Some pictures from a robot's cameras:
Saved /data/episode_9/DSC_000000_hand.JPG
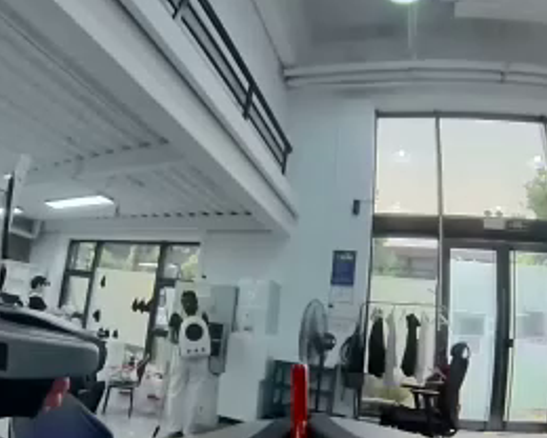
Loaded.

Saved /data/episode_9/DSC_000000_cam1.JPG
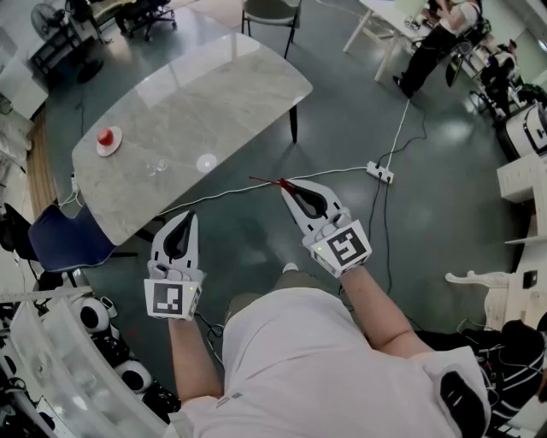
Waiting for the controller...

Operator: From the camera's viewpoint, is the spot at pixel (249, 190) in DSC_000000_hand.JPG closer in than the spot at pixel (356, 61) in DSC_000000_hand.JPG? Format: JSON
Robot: {"answer": true}
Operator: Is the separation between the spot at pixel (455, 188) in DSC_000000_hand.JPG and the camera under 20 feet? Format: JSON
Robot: {"answer": true}
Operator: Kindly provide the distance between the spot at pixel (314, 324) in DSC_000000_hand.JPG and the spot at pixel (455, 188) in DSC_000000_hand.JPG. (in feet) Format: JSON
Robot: {"answer_ft": 8.8}
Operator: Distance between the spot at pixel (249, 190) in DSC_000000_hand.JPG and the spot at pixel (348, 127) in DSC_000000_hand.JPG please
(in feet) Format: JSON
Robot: {"answer_ft": 7.1}
